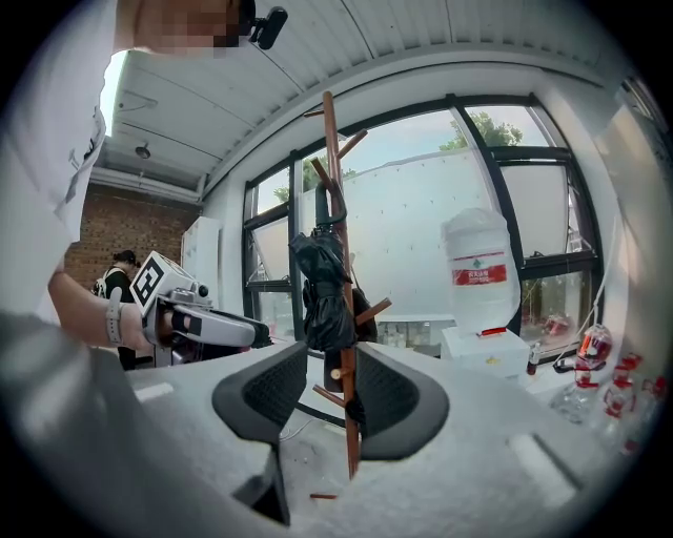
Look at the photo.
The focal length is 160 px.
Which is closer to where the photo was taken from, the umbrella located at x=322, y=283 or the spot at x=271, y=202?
The umbrella located at x=322, y=283.
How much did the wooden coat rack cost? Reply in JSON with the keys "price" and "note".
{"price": null, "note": "The photo doesn't show what the coat rack cost."}
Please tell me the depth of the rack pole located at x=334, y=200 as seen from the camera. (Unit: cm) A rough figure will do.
32 cm.
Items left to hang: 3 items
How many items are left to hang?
3 items.
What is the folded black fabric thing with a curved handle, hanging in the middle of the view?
A folded umbrella.
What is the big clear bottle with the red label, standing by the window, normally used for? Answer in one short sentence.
It is normally used to hold drinking water for a dispenser.
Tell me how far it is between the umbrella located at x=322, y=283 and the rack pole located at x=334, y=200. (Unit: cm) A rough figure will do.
18 cm.
